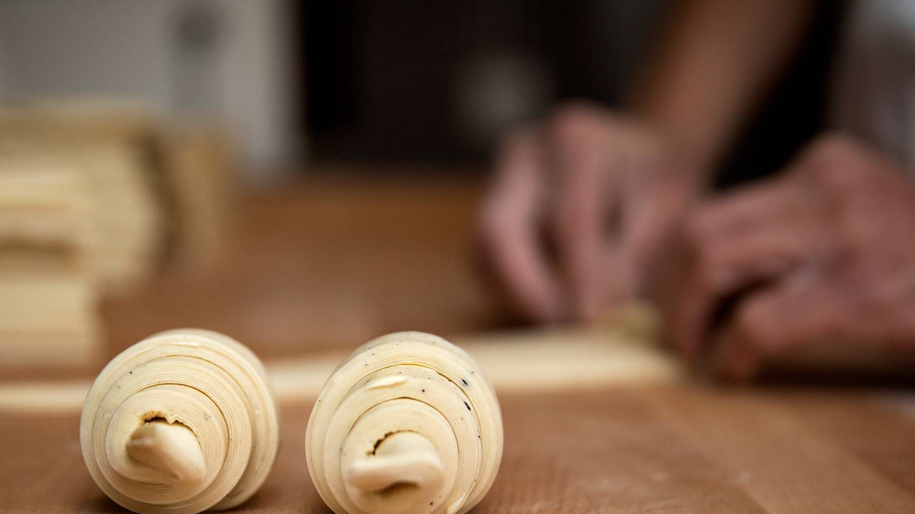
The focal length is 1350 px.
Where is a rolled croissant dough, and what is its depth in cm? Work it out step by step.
Position in the image: (179, 424)
Endpoints: (83, 455), (271, 397)
Apparent size = √((271 - 83)² + (455 - 397)²) = 197 px
Physical size ≈ 5.5 cm
Depth = focal length × physical size / apparent size = 1350 × 5.5 / 197 = 37.7 cm
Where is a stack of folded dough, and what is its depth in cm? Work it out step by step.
Position in the image: (98, 162)
Endpoints: (23, 101), (160, 245)
Apparent size = √((160 - 23)² + (245 - 101)²) = 199 px
Physical size ≈ 11.1 cm
Depth = focal length × physical size / apparent size = 1350 × 11.1 / 199 = 75.3 cm
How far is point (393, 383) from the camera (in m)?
0.368
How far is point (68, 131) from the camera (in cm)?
74.5
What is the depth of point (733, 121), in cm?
67.3
